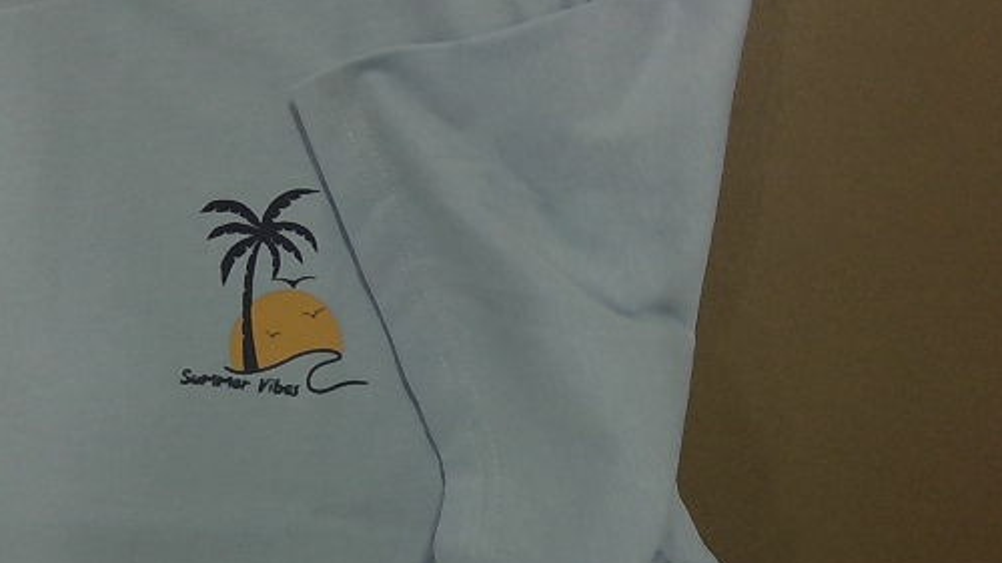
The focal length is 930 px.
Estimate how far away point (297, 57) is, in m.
0.317
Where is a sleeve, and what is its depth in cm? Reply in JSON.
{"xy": [520, 177], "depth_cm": 30.6}
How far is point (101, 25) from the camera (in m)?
0.323
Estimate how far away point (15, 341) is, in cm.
31.0
